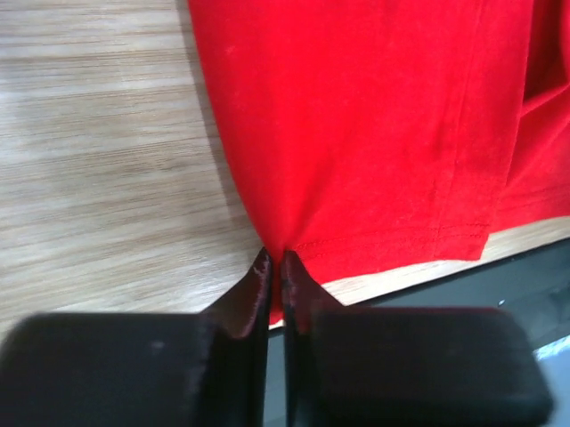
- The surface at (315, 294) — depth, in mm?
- about 95 mm
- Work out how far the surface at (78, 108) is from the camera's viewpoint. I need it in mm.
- about 103 mm
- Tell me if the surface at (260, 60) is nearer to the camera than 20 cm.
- yes
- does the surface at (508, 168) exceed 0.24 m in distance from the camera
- no
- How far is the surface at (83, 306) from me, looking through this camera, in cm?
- about 13.1 cm
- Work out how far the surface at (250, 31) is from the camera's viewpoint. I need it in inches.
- about 4.3 in
